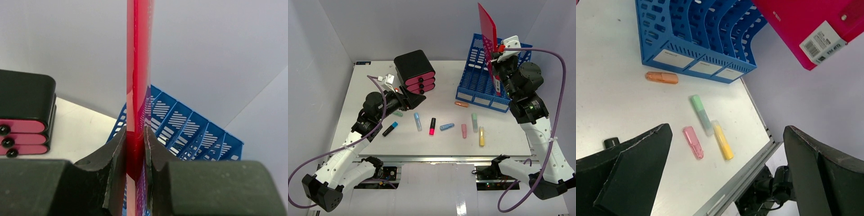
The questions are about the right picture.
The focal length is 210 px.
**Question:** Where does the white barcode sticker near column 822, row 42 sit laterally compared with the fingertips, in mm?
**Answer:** Approximately 168 mm right.

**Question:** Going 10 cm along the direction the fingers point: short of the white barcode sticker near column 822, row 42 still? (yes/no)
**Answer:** Yes.

